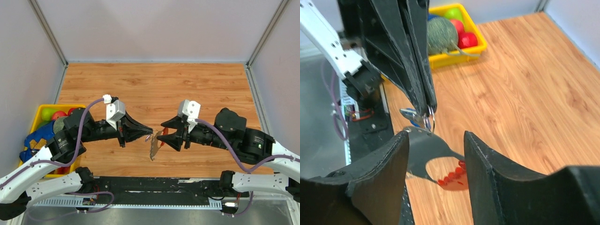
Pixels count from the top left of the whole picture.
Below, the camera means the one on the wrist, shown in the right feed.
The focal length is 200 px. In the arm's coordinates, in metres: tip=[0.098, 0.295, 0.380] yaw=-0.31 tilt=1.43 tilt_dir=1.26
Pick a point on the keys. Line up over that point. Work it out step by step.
Keys: pixel (412, 114)
Going straight down, the gripper lands at: (429, 203)
Error right in the image ≈ -0.014 m
Error up in the image ≈ 0.024 m
Image right, in the arm's axes = (cos(yaw), sin(yaw)) = (cos(-0.31), sin(-0.31)) = (0.952, -0.305)
Image up, in the arm's axes = (-sin(yaw), cos(yaw)) = (0.305, 0.952)
Move = error right × image right + error up × image up = -0.014 × (0.952, -0.305) + 0.024 × (0.305, 0.952) = (-0.006, 0.027) m
Goal = tip + move = (0.098, 0.295) + (-0.006, 0.027) = (0.092, 0.322) m
Length of the move = √((-0.006)² + 0.027²) = 0.028 m
Lined up already (within 0.02 m)? 0.028 ≥ 0.02, so no
